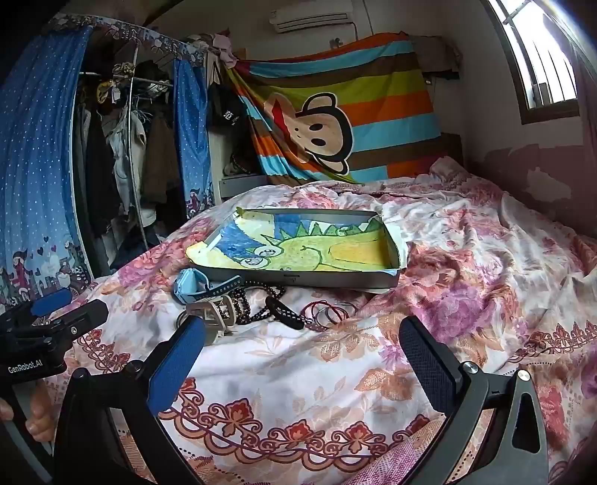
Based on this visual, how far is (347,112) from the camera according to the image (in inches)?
58.57

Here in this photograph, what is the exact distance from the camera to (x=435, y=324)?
227 mm

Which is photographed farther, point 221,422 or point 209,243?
point 209,243

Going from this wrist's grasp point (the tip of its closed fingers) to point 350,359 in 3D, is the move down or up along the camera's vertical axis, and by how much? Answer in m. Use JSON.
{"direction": "down", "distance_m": 0.061}

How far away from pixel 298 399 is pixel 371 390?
0.238 ft

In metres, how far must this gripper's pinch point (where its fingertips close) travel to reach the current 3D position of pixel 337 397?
0.097

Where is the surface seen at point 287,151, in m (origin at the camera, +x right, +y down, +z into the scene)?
(-0.084, -0.702, 1.503)

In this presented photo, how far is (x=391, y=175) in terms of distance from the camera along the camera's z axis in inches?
62.28

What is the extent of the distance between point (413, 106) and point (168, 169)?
5.838 ft

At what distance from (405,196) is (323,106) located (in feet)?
3.116

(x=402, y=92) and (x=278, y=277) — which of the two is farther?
(x=402, y=92)

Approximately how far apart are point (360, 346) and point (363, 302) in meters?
0.137

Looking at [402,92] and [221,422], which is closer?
[221,422]

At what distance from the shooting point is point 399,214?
0.742 meters

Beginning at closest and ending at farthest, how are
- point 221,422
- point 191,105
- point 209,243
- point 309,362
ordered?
point 221,422
point 309,362
point 209,243
point 191,105

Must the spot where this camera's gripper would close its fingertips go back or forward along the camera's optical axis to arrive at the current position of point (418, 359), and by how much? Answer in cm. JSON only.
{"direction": "back", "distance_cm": 4.6}

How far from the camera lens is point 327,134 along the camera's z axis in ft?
5.167

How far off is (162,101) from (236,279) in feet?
4.671

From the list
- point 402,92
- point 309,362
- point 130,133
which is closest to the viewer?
point 309,362

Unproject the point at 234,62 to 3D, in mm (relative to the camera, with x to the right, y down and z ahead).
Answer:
(-525, -1528, 1325)

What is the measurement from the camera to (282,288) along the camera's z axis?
13.68 inches

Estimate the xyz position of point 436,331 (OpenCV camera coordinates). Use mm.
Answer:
(158, 92, 220)

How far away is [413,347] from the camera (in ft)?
0.290

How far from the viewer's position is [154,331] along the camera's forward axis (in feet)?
0.782

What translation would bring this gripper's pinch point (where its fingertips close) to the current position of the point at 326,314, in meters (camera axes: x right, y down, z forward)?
(0.036, 0.051, 0.182)

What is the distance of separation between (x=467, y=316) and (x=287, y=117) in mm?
1757

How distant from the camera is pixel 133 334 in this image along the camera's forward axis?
237mm
